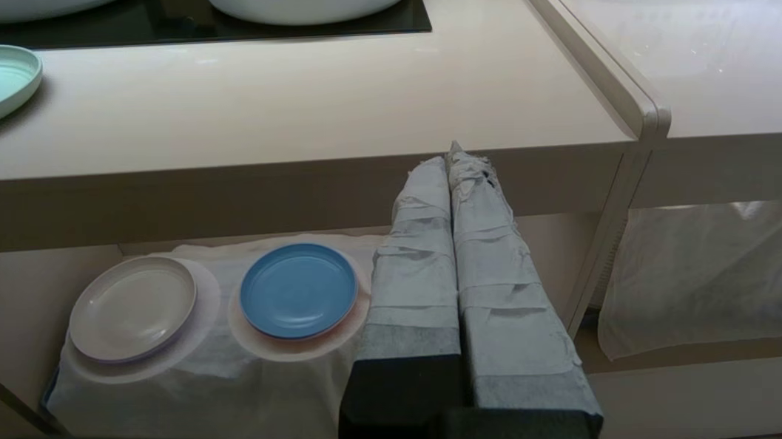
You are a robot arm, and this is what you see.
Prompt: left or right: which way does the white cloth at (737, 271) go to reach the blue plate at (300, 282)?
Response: left

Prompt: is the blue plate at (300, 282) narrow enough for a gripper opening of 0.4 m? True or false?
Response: true

